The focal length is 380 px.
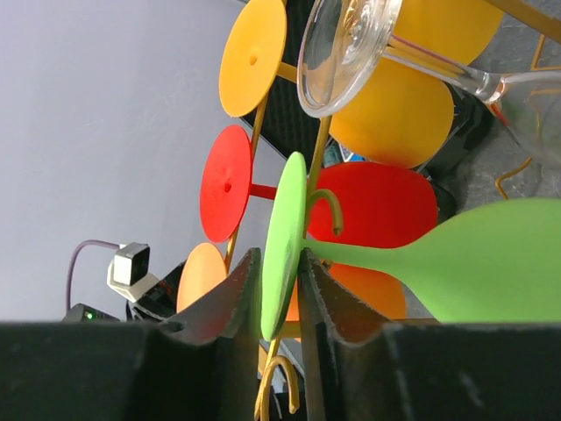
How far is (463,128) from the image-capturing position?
435 millimetres

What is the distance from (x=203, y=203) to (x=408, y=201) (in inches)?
6.10

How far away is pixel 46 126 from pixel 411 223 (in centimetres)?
73.0

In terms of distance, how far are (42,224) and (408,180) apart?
75.4 centimetres

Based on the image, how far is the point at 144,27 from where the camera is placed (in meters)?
0.75

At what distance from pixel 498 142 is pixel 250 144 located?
364 mm

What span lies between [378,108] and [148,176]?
65.5cm

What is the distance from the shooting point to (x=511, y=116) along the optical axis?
184mm

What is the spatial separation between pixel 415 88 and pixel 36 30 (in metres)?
0.72

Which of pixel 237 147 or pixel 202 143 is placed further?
pixel 202 143

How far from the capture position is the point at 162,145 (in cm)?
81.9

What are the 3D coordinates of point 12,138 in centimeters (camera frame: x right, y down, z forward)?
(-50.8, -13.7, 71.8)

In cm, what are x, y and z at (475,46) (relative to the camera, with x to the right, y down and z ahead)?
(14.5, -12.1, 27.9)

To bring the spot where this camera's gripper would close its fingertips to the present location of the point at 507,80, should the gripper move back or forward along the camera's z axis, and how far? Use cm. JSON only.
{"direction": "forward", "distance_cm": 2.4}

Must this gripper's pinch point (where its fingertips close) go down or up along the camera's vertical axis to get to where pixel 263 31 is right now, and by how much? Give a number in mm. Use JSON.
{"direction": "up", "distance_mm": 124}

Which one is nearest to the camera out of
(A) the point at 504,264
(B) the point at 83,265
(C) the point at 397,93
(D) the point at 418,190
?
(A) the point at 504,264

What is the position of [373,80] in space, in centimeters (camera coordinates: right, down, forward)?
(6.8, -9.4, 27.3)

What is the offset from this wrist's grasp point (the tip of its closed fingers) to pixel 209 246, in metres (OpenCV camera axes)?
(-0.047, 0.007, 0.103)

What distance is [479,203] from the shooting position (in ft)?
1.52

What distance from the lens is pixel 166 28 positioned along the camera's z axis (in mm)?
767

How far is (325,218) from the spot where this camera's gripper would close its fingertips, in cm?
12.8

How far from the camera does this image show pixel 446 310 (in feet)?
0.49

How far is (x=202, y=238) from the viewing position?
0.90 m

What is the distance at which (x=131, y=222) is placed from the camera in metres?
0.83

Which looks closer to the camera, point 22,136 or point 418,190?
point 418,190

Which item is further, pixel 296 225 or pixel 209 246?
pixel 209 246

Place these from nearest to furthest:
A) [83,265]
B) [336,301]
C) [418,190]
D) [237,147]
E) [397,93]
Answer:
1. [336,301]
2. [237,147]
3. [397,93]
4. [418,190]
5. [83,265]
